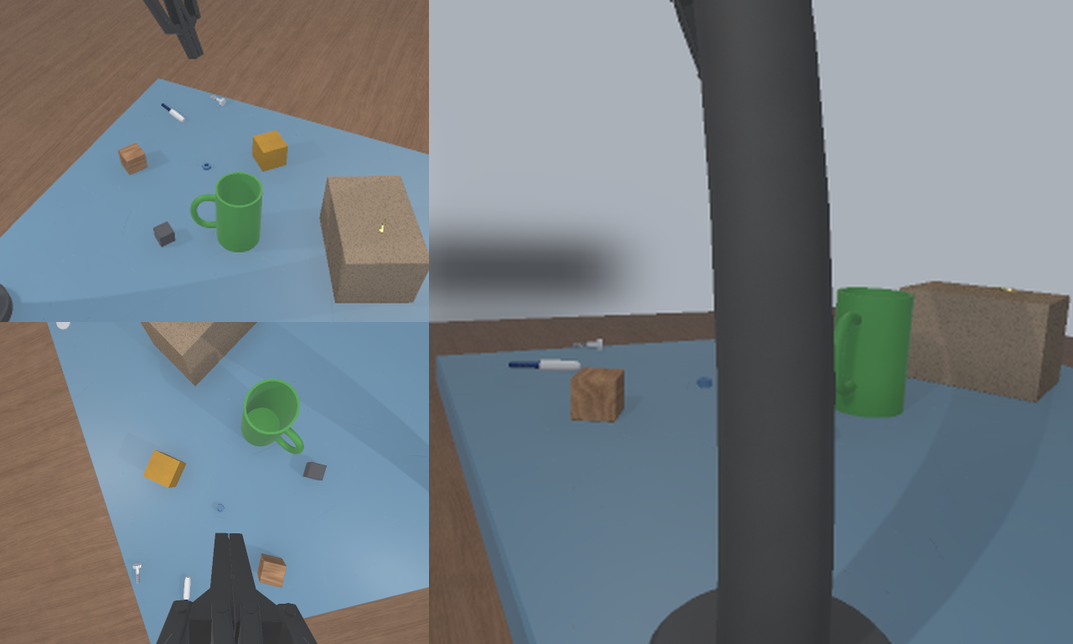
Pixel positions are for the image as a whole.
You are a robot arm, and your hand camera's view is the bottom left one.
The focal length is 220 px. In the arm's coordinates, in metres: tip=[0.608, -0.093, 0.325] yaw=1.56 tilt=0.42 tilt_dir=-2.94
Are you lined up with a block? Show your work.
Block: at (272, 570)
Where the gripper would land: (231, 500)
Gap right in the image: about 0.065 m
Gap up in the image: about -0.101 m
Image right, in the arm's axes = (cos(yaw), sin(yaw)) = (cos(1.56), sin(1.56)) = (0.011, 1.000)
Image up, in the arm's axes = (-sin(yaw), cos(yaw)) = (-1.000, 0.011)
Move = gap right * image right + gap up * image up = 0.065 * (0.011, 1.000) + (-0.101) * (-1.000, 0.011) = (0.102, 0.064) m
Goal = tip + move = (0.608, -0.093) + (0.102, 0.064) = (0.710, -0.029) m
Distance to move = sqrt(0.102^2 + 0.064^2) = 0.120 m
Lined up (within 0.02 m)? 0.120 >= 0.02, so no
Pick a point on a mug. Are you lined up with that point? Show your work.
Mug: at (272, 415)
Where the gripper would land: (231, 500)
Gap right in the image: about 0.060 m
Gap up in the image: about 0.142 m
Image right, in the arm's axes = (cos(yaw), sin(yaw)) = (cos(1.56), sin(1.56)) = (0.011, 1.000)
Image up, in the arm's axes = (-sin(yaw), cos(yaw)) = (-1.000, 0.011)
Move = gap right * image right + gap up * image up = 0.060 * (0.011, 1.000) + 0.142 * (-1.000, 0.011) = (-0.141, 0.062) m
Goal = tip + move = (0.608, -0.093) + (-0.141, 0.062) = (0.467, -0.031) m
Distance to move = sqrt((-0.141)^2 + 0.062^2) = 0.154 m
Lined up (within 0.02 m)? 0.154 >= 0.02, so no
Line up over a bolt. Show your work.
Bolt: at (136, 568)
Where the gripper would land: (231, 500)
Gap right in the image: about -0.161 m
Gap up in the image: about -0.126 m
Image right, in the arm's axes = (cos(yaw), sin(yaw)) = (cos(1.56), sin(1.56)) = (0.011, 1.000)
Image up, in the arm's axes = (-sin(yaw), cos(yaw)) = (-1.000, 0.011)
Move = gap right * image right + gap up * image up = -0.161 * (0.011, 1.000) + (-0.126) * (-1.000, 0.011) = (0.124, -0.162) m
Goal = tip + move = (0.608, -0.093) + (0.124, -0.162) = (0.732, -0.255) m
Distance to move = sqrt(0.124^2 + (-0.162)^2) = 0.204 m
Lined up to begin with (within 0.02 m)? 0.204 >= 0.02, so no
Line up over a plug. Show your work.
Plug: at (187, 588)
Where the gripper would land: (231, 500)
Gap right in the image: about -0.070 m
Gap up in the image: about -0.152 m
Image right, in the arm's axes = (cos(yaw), sin(yaw)) = (cos(1.56), sin(1.56)) = (0.011, 1.000)
Image up, in the arm's axes = (-sin(yaw), cos(yaw)) = (-1.000, 0.011)
Move = gap right * image right + gap up * image up = -0.070 * (0.011, 1.000) + (-0.152) * (-1.000, 0.011) = (0.151, -0.072) m
Goal = tip + move = (0.608, -0.093) + (0.151, -0.072) = (0.759, -0.165) m
Distance to move = sqrt(0.151^2 + (-0.072)^2) = 0.167 m
Lined up to begin with (within 0.02 m)? 0.167 >= 0.02, so no
